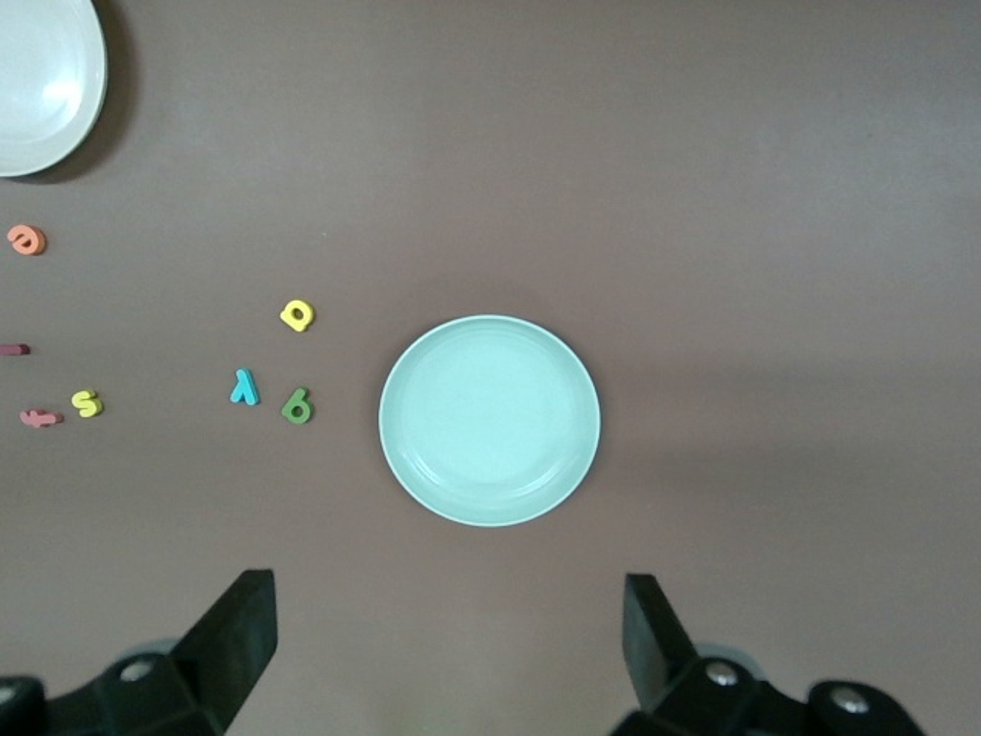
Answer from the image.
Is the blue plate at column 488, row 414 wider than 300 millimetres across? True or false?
False
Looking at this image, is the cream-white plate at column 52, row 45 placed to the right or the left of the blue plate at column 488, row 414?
left
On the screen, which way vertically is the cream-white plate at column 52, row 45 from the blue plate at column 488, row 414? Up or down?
up
